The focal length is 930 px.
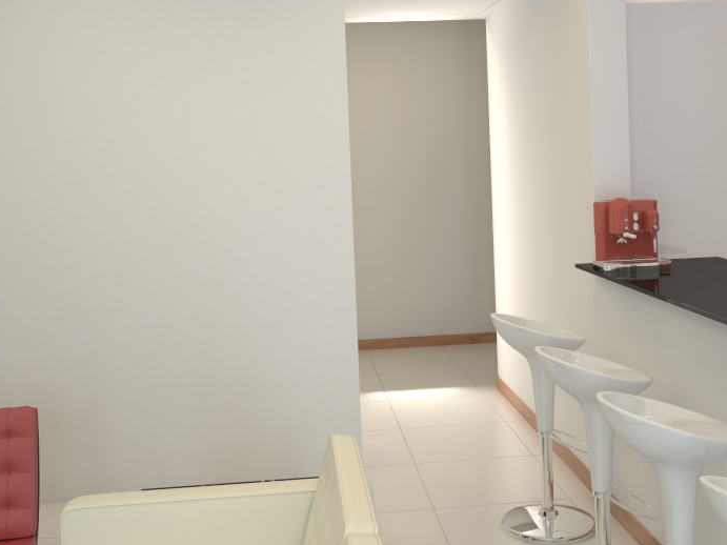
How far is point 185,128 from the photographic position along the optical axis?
16.2ft

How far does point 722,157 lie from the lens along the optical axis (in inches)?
189

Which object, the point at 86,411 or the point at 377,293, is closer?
the point at 86,411

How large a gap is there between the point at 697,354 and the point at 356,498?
171 centimetres

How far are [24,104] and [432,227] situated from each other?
176 inches

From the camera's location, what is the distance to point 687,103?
475 cm

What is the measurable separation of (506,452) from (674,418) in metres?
2.61

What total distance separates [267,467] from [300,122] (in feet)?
6.19

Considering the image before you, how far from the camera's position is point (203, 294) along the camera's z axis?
5.05 meters

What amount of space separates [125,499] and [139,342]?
7.00 ft

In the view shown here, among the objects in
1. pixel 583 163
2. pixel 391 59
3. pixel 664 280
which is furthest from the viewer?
pixel 391 59

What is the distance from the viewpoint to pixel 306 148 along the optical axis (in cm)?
500

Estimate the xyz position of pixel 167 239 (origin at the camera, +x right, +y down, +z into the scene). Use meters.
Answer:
(-1.05, -0.18, 5.00)

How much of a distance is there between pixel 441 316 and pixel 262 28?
4352 mm

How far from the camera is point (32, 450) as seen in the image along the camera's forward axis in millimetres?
3879

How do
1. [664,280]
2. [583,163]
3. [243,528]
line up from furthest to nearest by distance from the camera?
1. [583,163]
2. [664,280]
3. [243,528]

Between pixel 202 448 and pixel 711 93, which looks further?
pixel 202 448

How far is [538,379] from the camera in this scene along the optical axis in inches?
174

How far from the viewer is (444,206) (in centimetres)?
858

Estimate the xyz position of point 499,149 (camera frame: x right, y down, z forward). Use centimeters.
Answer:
(97, -87, 658)

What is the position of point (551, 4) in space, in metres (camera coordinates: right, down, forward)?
(1.05, -1.49, 5.07)

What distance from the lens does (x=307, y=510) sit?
9.92 feet
